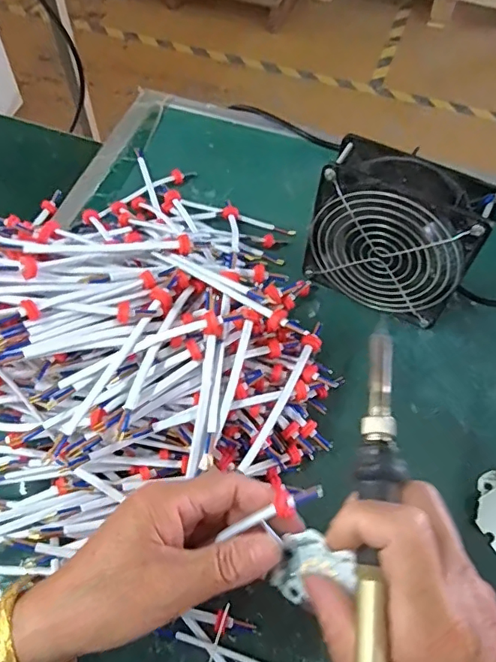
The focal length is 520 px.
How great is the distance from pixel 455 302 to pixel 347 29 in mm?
2001

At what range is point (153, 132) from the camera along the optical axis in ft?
1.85

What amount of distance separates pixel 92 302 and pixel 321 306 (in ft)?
0.66

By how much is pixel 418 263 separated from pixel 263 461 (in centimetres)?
18.5

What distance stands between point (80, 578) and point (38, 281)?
0.578 feet

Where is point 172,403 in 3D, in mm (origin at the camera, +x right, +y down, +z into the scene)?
(-48, 47, 330)

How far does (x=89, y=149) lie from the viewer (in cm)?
54.3

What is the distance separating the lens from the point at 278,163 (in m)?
0.55

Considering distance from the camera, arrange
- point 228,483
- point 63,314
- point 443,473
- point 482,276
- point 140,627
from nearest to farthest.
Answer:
point 140,627 < point 228,483 < point 63,314 < point 443,473 < point 482,276

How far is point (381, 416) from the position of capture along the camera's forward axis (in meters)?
0.23

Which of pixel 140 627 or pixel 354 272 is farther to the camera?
pixel 354 272

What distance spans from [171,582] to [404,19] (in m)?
2.41

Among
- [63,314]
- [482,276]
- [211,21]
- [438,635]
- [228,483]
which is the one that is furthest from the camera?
[211,21]

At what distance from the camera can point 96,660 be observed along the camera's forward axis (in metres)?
0.29

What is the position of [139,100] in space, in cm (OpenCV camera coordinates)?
(-12.0, -25.2, 59.0)

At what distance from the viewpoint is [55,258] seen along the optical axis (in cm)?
32.6

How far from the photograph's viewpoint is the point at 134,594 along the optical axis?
22.2cm

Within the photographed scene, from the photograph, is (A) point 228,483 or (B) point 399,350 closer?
(A) point 228,483

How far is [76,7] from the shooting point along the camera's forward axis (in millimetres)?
2118

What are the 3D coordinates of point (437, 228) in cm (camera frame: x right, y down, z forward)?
(12.8, -6.8, 35.8)

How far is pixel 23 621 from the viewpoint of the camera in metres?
0.22

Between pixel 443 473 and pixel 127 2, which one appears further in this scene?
pixel 127 2

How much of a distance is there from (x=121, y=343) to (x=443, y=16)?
2.32 m
